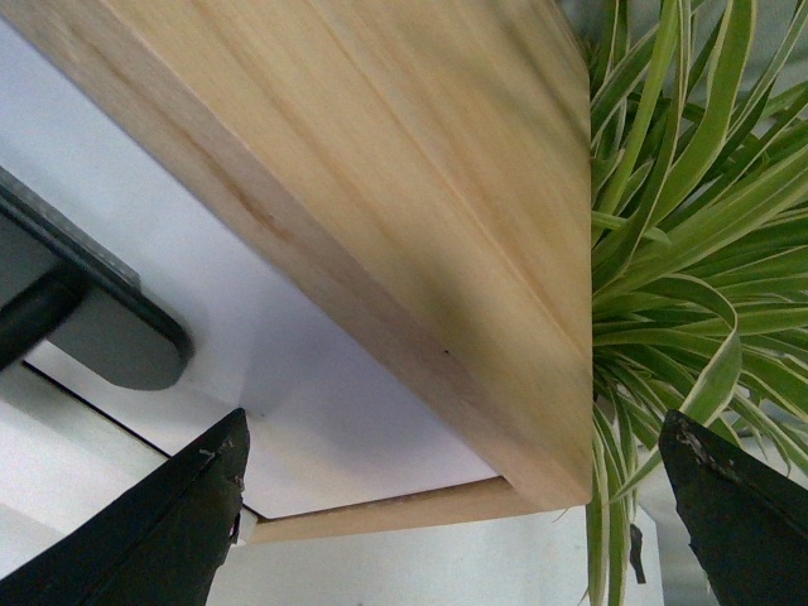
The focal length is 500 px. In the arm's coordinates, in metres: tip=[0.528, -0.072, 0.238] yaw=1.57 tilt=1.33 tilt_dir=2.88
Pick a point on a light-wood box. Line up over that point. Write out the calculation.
Light-wood box: pixel (415, 215)
Going straight down, the gripper lands at: (443, 421)
Offset right in the image ~ -0.033 m
Offset up in the image ~ 0.016 m
Image right, in the arm's axes = (cos(yaw), sin(yaw)) = (cos(1.57), sin(1.57)) = (0.001, 1.000)
Image up, in the arm's axes = (-sin(yaw), cos(yaw)) = (-1.000, 0.001)
Move = offset right * image right + offset up * image up = -0.033 * (0.001, 1.000) + 0.016 * (-1.000, 0.001) = (-0.016, -0.033) m
Target = tip + move = (0.528, -0.072) + (-0.016, -0.033) = (0.512, -0.105) m
Length of the move = sqrt((-0.016)**2 + (-0.033)**2) = 0.037 m
Lined up already (within 0.02 m)? 0.037 >= 0.02, so no
